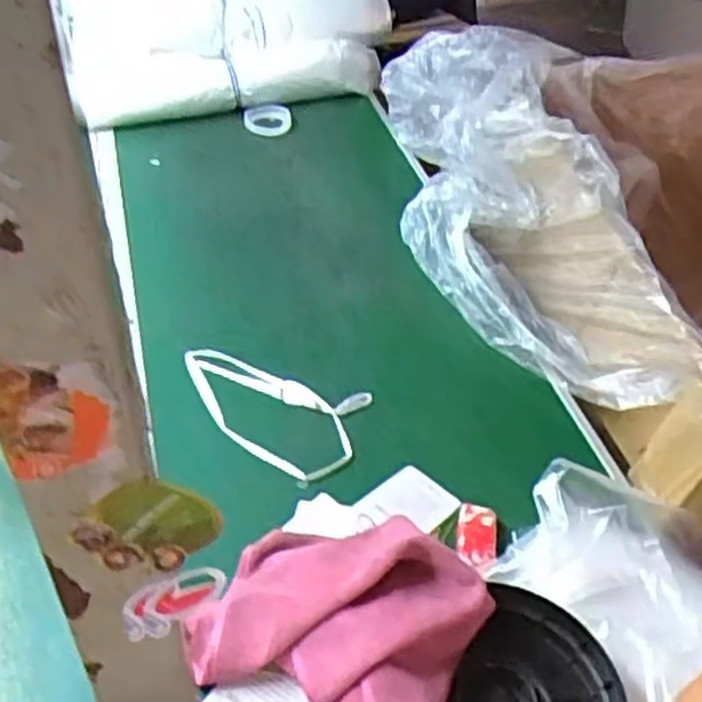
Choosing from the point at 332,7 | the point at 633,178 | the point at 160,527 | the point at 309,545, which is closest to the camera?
the point at 160,527

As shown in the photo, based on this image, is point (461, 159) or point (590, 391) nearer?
point (590, 391)

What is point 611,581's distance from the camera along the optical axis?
1.783 feet

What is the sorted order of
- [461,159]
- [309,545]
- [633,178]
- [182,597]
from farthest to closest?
[633,178]
[461,159]
[309,545]
[182,597]

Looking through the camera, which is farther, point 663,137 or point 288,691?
point 663,137

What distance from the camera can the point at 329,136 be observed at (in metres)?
1.03

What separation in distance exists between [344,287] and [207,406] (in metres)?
0.21

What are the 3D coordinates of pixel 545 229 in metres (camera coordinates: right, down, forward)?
(0.189, -0.118, 0.809)

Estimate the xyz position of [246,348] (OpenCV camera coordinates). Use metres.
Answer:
(-0.091, -0.003, 0.726)

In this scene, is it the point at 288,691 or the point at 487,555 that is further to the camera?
the point at 487,555

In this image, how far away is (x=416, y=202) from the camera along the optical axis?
0.85m

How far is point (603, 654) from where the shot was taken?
0.50 metres

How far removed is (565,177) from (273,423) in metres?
0.37

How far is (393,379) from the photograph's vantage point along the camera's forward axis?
2.325 feet

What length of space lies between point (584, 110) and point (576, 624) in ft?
2.14

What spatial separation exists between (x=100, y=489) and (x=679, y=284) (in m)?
1.20

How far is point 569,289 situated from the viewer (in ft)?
2.56

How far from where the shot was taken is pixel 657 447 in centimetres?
61.4

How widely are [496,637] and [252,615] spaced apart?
0.492ft

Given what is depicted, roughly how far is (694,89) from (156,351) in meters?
0.71

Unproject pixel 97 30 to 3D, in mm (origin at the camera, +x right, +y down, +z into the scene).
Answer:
(-316, -400, 1020)

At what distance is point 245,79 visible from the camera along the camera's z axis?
3.459 ft

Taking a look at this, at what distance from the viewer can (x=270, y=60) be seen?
1075mm
